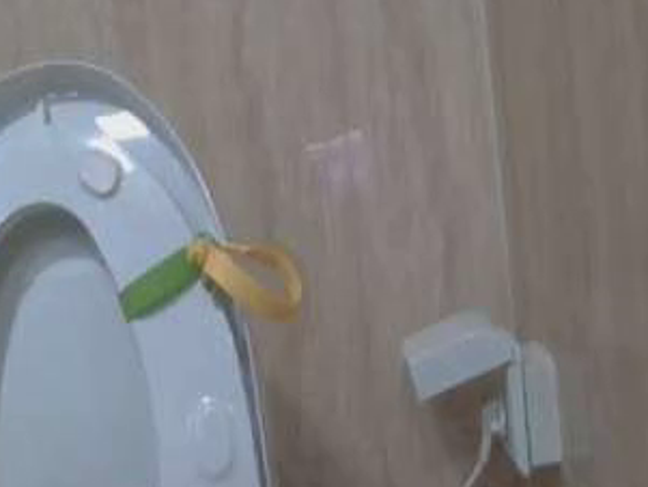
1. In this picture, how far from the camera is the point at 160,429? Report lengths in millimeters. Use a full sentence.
Seen from the camera, the point at 160,429 lies at a depth of 534 millimeters.
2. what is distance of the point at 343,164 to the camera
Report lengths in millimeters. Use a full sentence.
The estimated depth of the point at 343,164 from the camera is 862 millimeters.
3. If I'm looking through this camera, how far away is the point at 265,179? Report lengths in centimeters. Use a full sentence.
Relative to the camera, the point at 265,179 sits at a depth of 86.6 centimeters.
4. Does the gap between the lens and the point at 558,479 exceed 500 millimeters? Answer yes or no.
yes
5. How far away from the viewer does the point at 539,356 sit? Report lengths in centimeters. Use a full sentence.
The point at 539,356 sits 71.6 centimeters from the camera.
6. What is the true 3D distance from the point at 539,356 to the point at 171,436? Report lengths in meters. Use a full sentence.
The distance of the point at 539,356 from the point at 171,436 is about 0.388 meters.
